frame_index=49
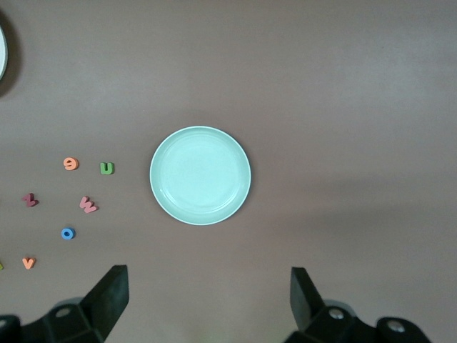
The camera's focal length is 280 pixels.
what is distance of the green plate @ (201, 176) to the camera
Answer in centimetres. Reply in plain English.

Looking through the camera, the green plate @ (201, 176) is about 56.6 centimetres away.

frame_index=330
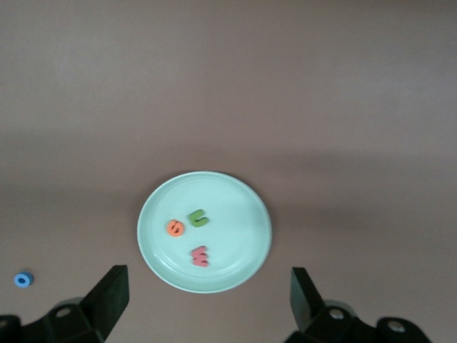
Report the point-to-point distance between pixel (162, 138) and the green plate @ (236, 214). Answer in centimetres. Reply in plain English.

A straight line from pixel (162, 138) to the green plate @ (236, 214) would be 16.0 centimetres long.

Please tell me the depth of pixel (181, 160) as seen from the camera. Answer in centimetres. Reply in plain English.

The z-distance from the camera to pixel (181, 160) is 41.3 centimetres.

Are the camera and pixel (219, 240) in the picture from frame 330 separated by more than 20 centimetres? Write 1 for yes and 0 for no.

1

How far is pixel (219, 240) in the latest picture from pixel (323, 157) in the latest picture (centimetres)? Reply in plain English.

Pixel (219, 240) in the latest picture and pixel (323, 157) in the latest picture sit about 20.6 centimetres from each other.

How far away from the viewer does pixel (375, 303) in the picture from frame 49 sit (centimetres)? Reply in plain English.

The depth of pixel (375, 303) in the picture from frame 49 is 62.1 centimetres.

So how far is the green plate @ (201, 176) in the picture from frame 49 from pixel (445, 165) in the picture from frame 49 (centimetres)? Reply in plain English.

Going straight from the green plate @ (201, 176) in the picture from frame 49 to pixel (445, 165) in the picture from frame 49 covers 50.6 centimetres.

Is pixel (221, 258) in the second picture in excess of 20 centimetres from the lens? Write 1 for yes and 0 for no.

1

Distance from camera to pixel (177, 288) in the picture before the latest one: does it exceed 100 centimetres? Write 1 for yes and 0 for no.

0

